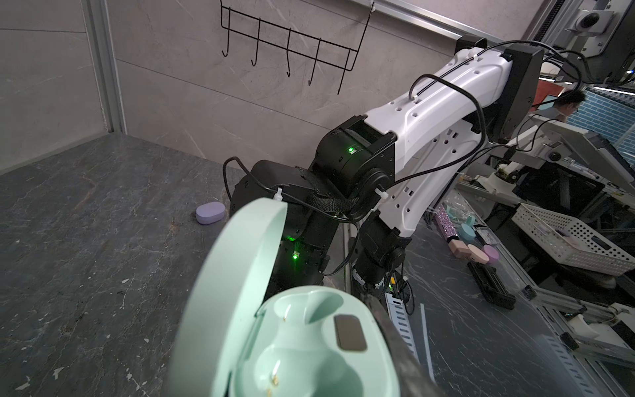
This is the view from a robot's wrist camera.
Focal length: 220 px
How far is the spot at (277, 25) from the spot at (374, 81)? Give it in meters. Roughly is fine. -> 0.28 m
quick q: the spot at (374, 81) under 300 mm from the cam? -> no
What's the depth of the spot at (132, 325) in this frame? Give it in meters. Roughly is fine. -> 0.31 m
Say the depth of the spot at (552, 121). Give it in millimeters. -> 598 mm
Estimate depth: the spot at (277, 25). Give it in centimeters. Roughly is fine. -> 54 cm
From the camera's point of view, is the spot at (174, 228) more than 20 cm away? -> yes
